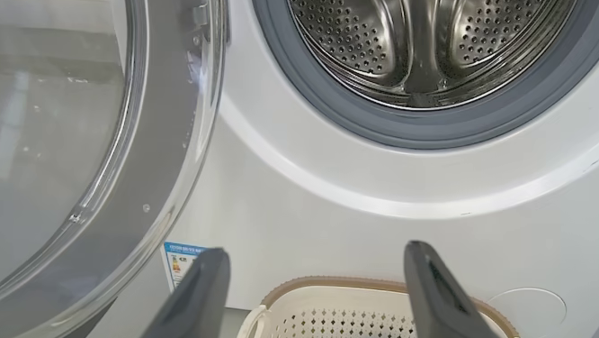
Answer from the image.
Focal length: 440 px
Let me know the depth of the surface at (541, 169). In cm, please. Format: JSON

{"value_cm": 42.7}

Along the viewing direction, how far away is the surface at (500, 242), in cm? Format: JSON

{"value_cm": 46.8}

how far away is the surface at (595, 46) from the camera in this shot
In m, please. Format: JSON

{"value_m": 0.358}

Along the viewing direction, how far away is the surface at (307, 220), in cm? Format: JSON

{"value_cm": 49.1}

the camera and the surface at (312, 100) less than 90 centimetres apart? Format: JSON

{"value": true}

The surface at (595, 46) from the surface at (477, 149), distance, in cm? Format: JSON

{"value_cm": 13.4}

